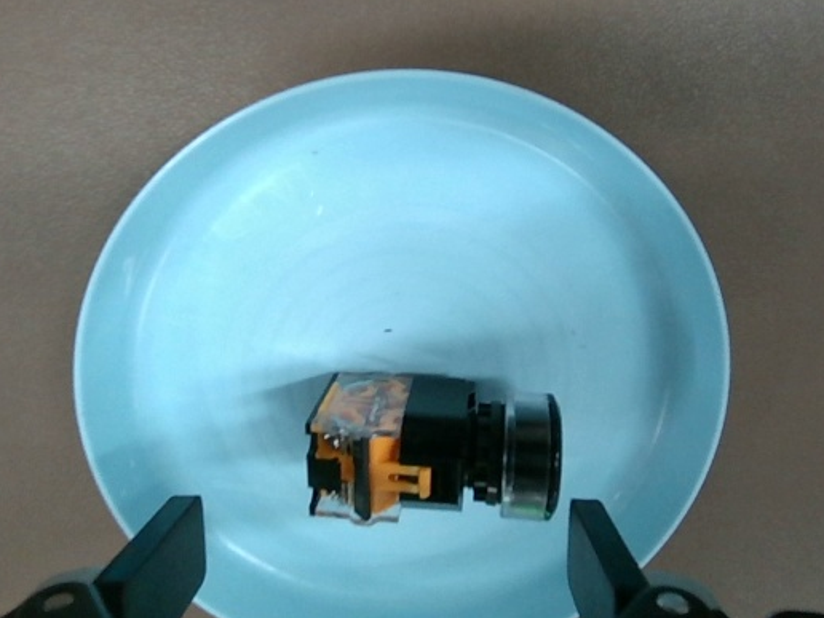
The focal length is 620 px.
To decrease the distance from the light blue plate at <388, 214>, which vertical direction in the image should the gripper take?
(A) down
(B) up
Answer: B
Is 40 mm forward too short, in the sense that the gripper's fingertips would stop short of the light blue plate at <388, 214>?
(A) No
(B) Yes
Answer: A
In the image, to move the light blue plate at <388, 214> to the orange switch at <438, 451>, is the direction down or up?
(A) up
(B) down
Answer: B
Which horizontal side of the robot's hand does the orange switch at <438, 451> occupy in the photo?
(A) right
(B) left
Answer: A
